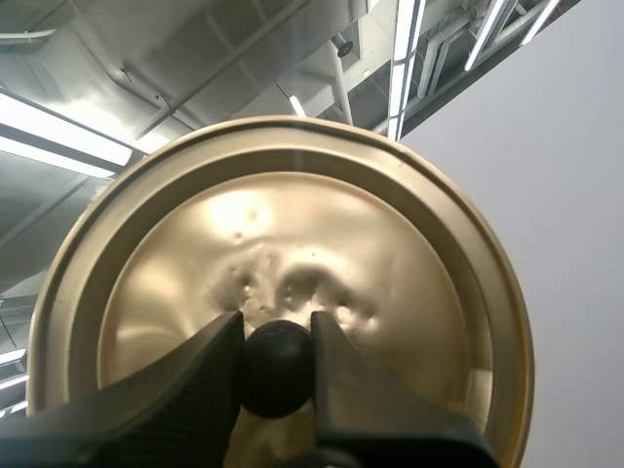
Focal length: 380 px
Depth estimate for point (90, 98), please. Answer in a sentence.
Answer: The depth of point (90, 98) is 1.93 m.
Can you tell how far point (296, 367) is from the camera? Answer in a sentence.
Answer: From the lens, point (296, 367) is about 0.12 m away.
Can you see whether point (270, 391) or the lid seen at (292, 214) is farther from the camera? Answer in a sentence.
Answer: Between point (270, 391) and the lid seen at (292, 214), the greater distance from the camera belongs to the lid seen at (292, 214).
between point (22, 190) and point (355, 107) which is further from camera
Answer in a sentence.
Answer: Between point (22, 190) and point (355, 107), the one lying at greater depth is point (355, 107).
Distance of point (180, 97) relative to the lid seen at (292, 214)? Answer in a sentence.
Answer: The vector from the lid seen at (292, 214) to point (180, 97) has a length of 2.25 m.
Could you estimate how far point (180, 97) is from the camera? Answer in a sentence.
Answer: From the lens, point (180, 97) is about 2.13 m away.
